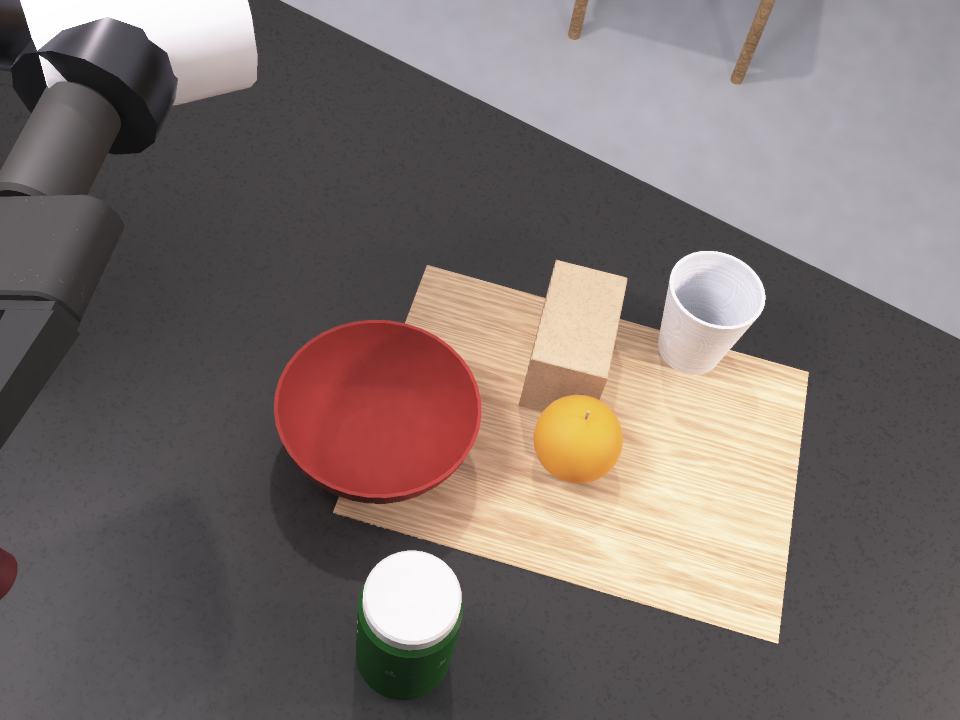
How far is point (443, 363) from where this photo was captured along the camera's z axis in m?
0.92

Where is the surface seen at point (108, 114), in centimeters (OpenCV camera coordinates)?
(-20.6, -13.6, 61.2)

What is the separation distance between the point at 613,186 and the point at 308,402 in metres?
0.40

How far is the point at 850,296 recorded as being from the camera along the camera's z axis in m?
1.07

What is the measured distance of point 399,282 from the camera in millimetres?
1016

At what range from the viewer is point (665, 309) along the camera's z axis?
95.9 centimetres

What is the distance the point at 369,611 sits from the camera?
71.6cm

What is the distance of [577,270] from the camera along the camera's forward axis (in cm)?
94.8

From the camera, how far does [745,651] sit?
0.86 meters

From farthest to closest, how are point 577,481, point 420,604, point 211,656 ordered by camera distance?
point 577,481 > point 211,656 > point 420,604

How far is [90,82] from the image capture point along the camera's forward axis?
1.985ft

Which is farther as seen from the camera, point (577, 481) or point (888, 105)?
point (888, 105)

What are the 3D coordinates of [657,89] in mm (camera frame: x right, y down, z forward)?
(392, -598, 2435)

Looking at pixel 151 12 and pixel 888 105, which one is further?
pixel 888 105

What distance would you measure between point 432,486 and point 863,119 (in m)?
1.95

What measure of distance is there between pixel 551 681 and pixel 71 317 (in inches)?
18.26

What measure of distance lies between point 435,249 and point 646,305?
206 millimetres
